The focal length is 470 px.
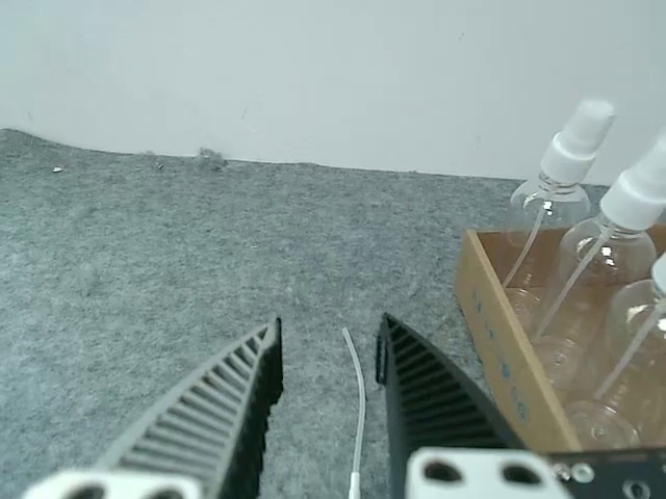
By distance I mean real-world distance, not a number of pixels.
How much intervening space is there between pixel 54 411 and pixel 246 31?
349 millimetres

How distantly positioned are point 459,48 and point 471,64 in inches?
0.75

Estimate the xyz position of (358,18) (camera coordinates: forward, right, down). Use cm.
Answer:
(40.6, 2.3, -20.3)

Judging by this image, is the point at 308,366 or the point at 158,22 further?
the point at 158,22

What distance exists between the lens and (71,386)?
0.243m

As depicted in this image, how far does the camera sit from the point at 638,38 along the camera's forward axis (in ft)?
1.229

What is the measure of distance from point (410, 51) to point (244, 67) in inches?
6.24

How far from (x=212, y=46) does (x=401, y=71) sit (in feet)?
0.585

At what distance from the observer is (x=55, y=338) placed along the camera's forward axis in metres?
0.265

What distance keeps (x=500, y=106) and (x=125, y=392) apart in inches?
15.22

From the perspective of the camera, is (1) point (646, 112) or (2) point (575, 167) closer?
(2) point (575, 167)

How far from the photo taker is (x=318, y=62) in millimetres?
440

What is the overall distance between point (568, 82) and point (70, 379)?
43.6 centimetres

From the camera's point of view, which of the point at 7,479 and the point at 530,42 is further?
the point at 530,42

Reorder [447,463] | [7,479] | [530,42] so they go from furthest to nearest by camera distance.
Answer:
[530,42]
[7,479]
[447,463]

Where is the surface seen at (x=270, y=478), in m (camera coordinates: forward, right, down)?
(0.207, -0.027, 0.099)

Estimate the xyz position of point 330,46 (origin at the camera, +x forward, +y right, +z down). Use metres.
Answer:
(0.427, -0.001, -0.189)

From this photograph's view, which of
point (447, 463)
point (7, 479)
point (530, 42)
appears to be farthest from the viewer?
point (530, 42)

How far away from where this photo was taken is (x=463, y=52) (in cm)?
41.0

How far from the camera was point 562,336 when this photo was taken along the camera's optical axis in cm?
27.1

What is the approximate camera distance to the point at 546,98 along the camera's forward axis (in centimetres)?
42.3

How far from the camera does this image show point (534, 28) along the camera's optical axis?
0.386 metres

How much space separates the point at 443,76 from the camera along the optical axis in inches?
16.83
